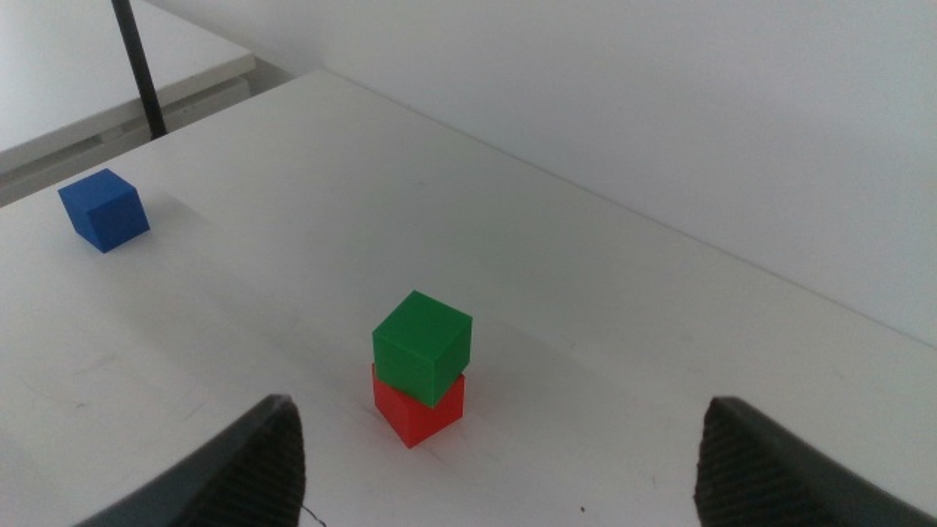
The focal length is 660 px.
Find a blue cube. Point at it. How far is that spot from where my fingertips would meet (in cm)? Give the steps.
Where the fingertips would meet: at (505, 439), depth ≈ 11.9 cm
Blue cube: at (98, 198), depth ≈ 61.8 cm
Forward = object depth − fingertip depth = 61.8 − 11.9 = 49.9 cm
Right of the fingertips ≈ -35.0 cm
Down from the fingertips ≈ -9.2 cm
Total distance = √(forward² + right² + down²) = √(49.9² + (-35.0)² + (-9.2)²) = 61.6 cm
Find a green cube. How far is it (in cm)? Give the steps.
Position in the image: (425, 331)
Edge pixels: (399, 389), (443, 304)
Size in the image = √((443 − 399)² + (389 − 304)²) = 96 px
True size ≈ 6.6 cm
Depth = focal length × true size / size in the image = 660 × 6.6 / 96 = 45.4 cm
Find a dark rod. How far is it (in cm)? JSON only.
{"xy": [132, 34], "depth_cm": 76.0}
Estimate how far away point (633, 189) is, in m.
0.710
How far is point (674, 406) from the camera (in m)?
0.538
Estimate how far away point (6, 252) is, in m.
0.634
